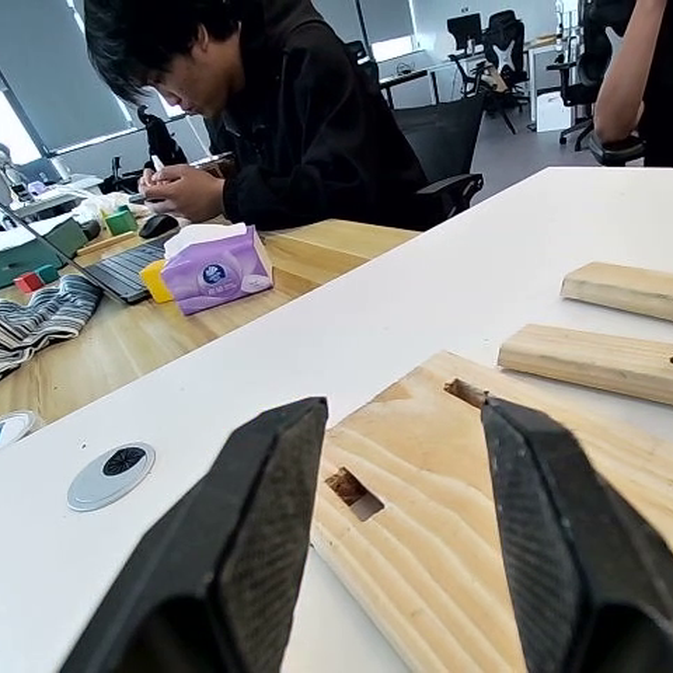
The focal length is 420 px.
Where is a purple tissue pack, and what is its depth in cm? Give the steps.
Location: (209, 272)
Edge pixels: (163, 278), (262, 246)
Apparent span = √((262 − 163)² + (278 − 246)²) = 104 px
Real span ≈ 12.3 cm
Depth = focal length × real span / apparent span = 420 × 12.3 / 104 = 49.7 cm
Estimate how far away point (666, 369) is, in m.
0.23
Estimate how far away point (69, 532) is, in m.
0.25
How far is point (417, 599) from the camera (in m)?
0.15
